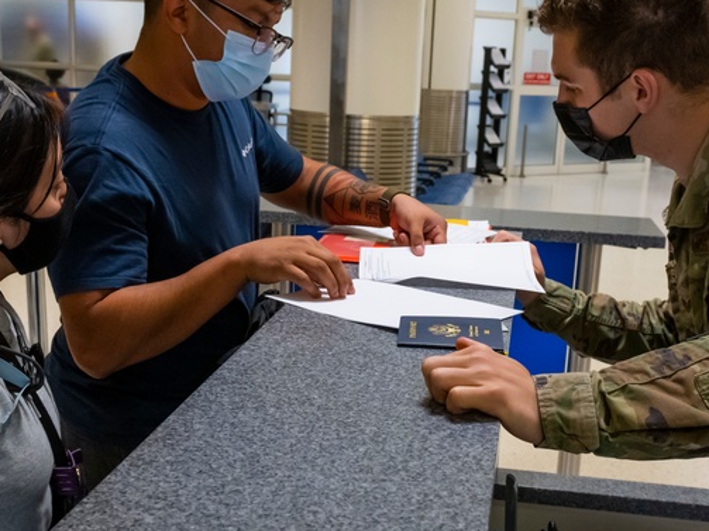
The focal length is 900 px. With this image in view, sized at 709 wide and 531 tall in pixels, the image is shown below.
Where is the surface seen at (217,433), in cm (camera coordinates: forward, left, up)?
(83, 13, -15)

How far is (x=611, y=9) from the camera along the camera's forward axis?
3.76 feet

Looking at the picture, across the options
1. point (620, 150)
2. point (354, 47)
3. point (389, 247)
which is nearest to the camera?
point (620, 150)

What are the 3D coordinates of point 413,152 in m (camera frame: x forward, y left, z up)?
(6.50, -0.43, 0.82)

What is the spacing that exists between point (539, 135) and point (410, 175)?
6904mm

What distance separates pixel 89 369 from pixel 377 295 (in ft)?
1.40

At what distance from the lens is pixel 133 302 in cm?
122

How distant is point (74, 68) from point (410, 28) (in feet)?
24.6

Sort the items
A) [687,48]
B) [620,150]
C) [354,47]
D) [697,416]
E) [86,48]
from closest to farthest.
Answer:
[697,416] → [687,48] → [620,150] → [354,47] → [86,48]

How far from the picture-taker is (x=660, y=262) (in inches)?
291

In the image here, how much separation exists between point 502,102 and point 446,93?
4.87 ft

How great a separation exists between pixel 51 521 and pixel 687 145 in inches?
38.0

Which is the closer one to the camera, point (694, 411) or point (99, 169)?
point (694, 411)

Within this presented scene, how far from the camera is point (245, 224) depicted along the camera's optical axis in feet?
5.50

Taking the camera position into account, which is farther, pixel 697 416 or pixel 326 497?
pixel 697 416

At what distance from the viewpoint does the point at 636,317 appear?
1377mm

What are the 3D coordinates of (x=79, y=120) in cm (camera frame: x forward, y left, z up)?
(138, 43, 23)

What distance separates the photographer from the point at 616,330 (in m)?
1.37

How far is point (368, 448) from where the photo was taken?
0.82m

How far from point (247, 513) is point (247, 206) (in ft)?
3.37

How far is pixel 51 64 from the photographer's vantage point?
12081 mm

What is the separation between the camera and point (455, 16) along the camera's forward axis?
1088 centimetres

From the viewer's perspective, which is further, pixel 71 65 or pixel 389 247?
pixel 71 65
